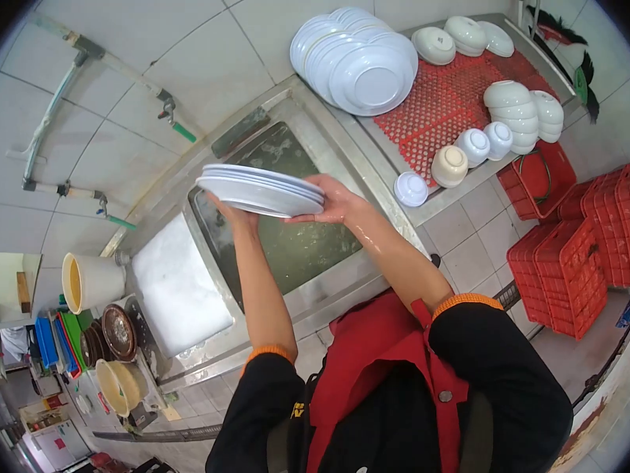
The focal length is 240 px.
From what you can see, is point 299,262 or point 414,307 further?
point 299,262

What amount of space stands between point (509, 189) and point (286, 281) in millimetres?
1529

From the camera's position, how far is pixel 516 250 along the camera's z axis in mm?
1120

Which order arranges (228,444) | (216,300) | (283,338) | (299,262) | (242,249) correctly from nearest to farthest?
(228,444)
(283,338)
(242,249)
(299,262)
(216,300)

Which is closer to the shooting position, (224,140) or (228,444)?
(228,444)

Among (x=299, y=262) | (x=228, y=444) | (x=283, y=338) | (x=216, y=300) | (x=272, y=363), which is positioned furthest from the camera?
(x=216, y=300)

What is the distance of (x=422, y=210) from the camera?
0.578 m

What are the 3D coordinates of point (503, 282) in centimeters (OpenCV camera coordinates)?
(122.6, 28.8, 120.0)

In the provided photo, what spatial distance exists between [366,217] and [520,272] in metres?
1.406

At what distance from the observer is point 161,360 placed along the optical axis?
0.731m

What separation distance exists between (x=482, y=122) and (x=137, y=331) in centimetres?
149.3

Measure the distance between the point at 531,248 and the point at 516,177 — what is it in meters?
0.431

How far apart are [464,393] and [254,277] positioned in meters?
0.380

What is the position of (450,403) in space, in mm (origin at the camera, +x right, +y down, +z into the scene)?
(128, 155, 160)

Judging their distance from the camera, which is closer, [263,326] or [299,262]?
[263,326]

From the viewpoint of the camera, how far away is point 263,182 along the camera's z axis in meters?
0.366

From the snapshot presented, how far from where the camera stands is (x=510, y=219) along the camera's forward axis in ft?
4.040

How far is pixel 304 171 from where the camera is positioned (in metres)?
0.718

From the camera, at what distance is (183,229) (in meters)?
0.785

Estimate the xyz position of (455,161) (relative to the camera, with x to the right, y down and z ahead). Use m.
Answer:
(0.331, -0.181, 0.485)

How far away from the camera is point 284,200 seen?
0.378m

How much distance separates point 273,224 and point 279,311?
1.194 feet

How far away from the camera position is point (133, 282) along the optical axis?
31.12 inches
